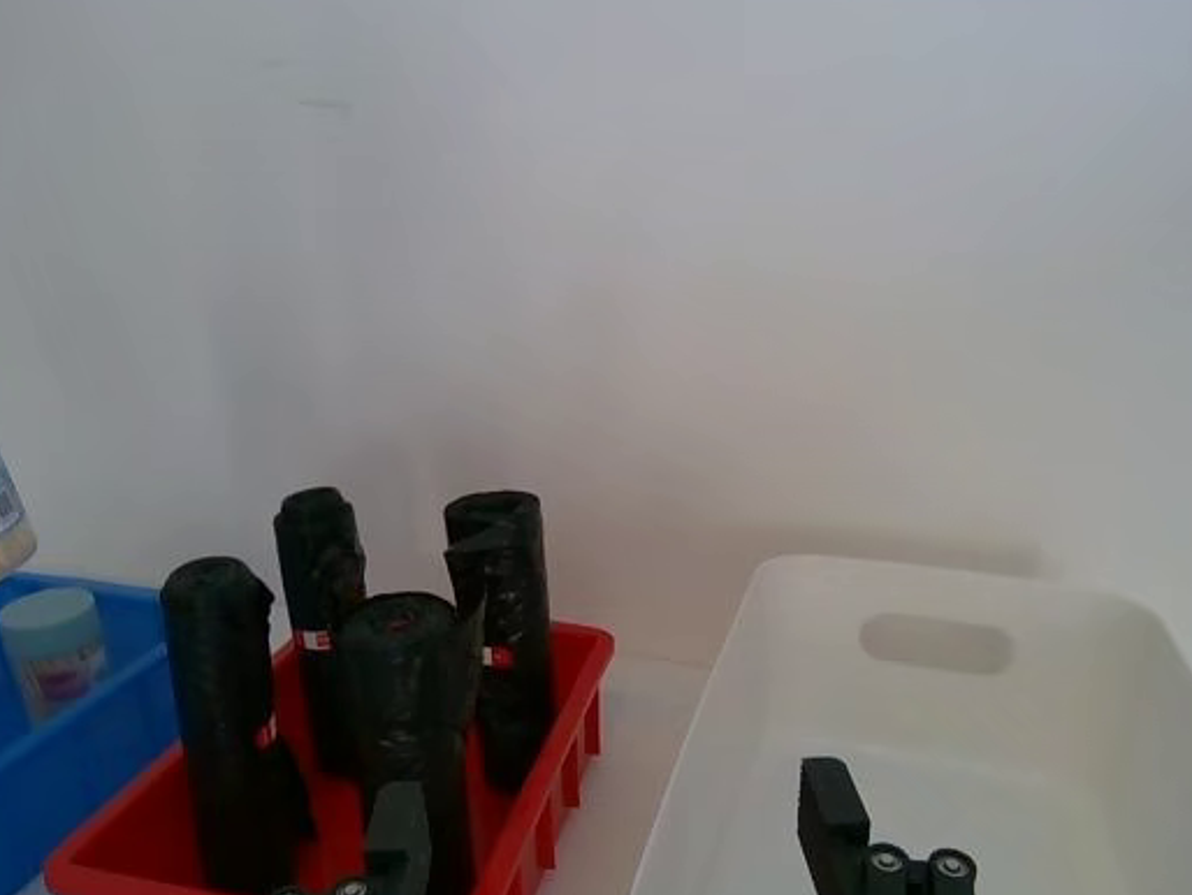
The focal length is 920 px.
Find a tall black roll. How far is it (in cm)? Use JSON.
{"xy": [249, 791], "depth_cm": 39.2}
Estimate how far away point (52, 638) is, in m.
0.502
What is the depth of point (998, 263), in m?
0.479
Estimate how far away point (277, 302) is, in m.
0.607
